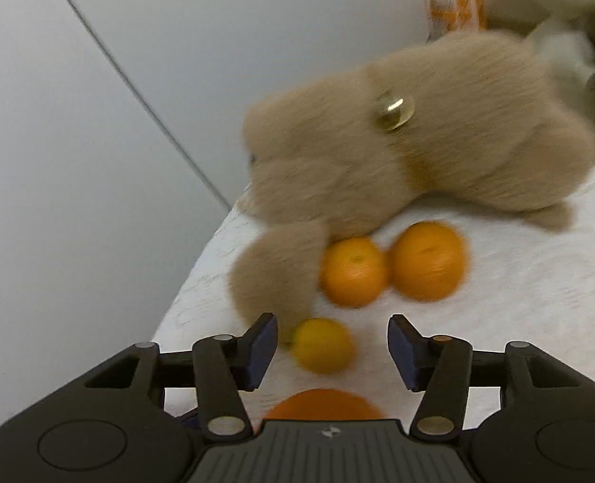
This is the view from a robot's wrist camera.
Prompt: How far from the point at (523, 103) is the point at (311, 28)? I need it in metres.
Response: 0.640 m

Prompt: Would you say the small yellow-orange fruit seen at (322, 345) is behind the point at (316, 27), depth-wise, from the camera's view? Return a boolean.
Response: false

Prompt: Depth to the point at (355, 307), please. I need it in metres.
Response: 0.217 m

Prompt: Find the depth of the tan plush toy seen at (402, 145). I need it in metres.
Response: 0.171 m

